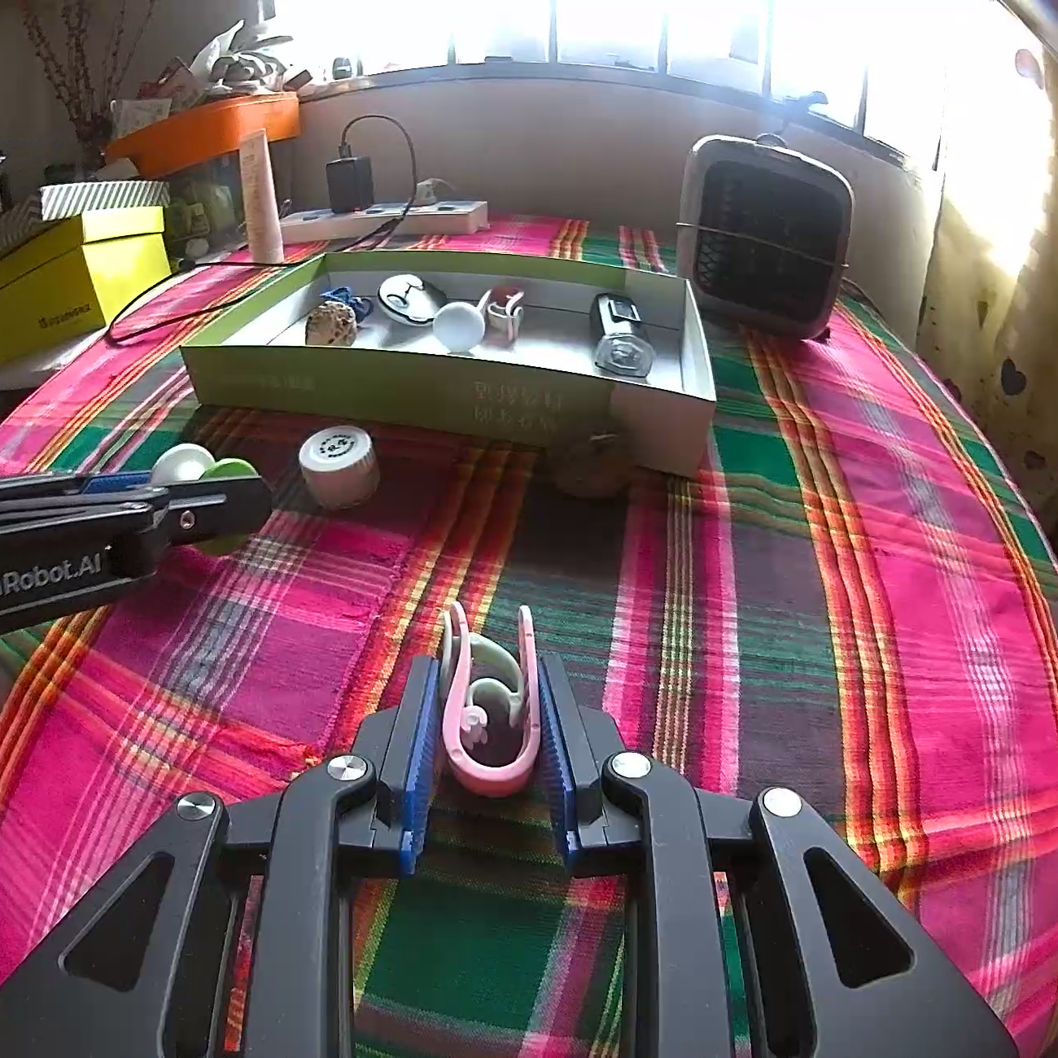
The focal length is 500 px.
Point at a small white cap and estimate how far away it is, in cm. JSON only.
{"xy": [338, 461], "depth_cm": 16.3}
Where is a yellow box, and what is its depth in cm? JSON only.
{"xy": [116, 244], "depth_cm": 34.8}
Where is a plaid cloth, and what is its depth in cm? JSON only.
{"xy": [844, 615], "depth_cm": 13.7}
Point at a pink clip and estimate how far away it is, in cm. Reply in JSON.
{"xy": [487, 780], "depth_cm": 9.5}
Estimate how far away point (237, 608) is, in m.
0.15
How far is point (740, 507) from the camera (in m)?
0.17
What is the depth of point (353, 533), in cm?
16.6
